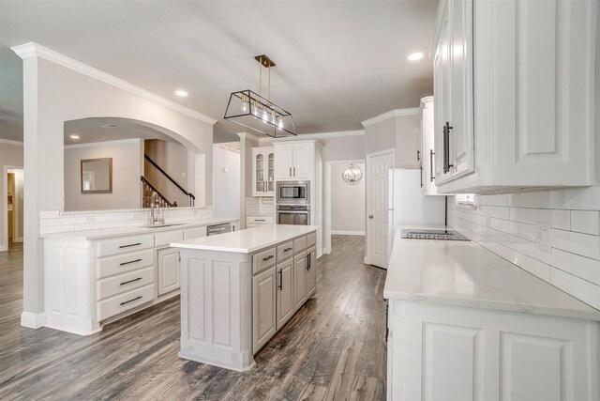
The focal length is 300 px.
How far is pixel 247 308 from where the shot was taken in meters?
2.12

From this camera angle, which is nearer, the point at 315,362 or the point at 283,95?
the point at 315,362

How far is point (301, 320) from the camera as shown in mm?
2965

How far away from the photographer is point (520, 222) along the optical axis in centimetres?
151

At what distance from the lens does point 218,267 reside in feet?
7.11

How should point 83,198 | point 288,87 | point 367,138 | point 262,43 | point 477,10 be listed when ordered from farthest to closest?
1. point 83,198
2. point 367,138
3. point 288,87
4. point 262,43
5. point 477,10

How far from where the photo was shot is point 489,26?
39.4 inches

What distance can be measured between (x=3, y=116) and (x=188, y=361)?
19.0 feet

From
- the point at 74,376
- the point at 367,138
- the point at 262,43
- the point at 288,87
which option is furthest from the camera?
the point at 367,138

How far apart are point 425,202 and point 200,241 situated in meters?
2.92

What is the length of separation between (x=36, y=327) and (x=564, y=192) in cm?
402

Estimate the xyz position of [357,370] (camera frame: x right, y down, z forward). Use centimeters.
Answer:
(41, 121, 213)

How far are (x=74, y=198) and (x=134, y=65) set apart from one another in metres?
6.28

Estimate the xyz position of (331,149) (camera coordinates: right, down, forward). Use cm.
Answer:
(67, -108, 639)

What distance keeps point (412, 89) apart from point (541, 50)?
3129mm

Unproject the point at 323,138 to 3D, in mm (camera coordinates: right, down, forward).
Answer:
(515, -1333, 6438)

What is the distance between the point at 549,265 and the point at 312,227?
2366 mm

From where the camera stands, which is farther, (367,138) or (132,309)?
(367,138)

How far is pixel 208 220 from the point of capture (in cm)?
461

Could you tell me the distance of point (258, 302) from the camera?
7.42 ft

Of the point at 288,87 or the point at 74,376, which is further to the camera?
the point at 288,87

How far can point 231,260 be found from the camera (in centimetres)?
213

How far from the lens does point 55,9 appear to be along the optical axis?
2240 millimetres
